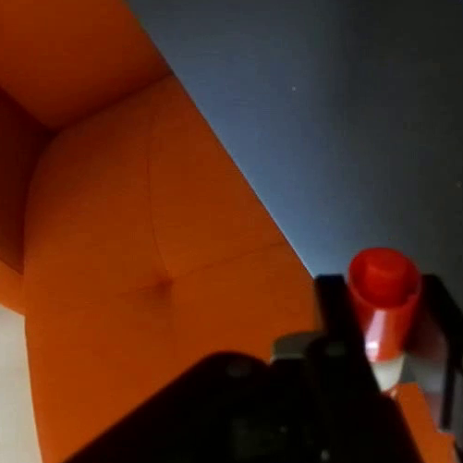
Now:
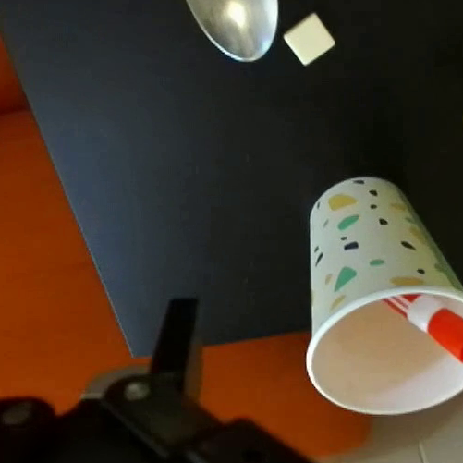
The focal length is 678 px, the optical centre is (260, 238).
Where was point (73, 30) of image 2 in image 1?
[266, 38]
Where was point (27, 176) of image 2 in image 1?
hidden
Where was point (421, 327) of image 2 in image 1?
out of view
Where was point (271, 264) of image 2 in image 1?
out of view
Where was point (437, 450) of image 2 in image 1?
out of view
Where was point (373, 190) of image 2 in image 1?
out of view
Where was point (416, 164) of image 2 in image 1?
out of view
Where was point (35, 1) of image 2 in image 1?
[208, 10]
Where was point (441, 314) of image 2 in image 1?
out of view
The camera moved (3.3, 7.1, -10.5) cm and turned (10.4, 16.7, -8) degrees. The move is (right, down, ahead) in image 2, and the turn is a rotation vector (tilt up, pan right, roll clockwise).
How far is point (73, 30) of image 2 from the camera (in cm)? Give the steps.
Same point in image 1: (266, 38)
Lens distortion: small
Corrected for the turn = (266, 38) rotated by (-10.4, -16.7, 8) degrees = (87, 151)
Parallax in y = 151 - 30 = 121 px
Pixels from centre = 151 - 238 = -87 px
Depth = (focal length * move down - pixels from centre * move ahead) / parallax = (678 * 7.1 - (-87) * (-10.5)) / 121 = (4813.8 - 913.5) / 121 = 3900.3 / 121 = 32.2 cm
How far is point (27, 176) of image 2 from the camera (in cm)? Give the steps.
Same point in image 1: hidden, so can't triangulate
Estimated depth ~ 73.6 cm
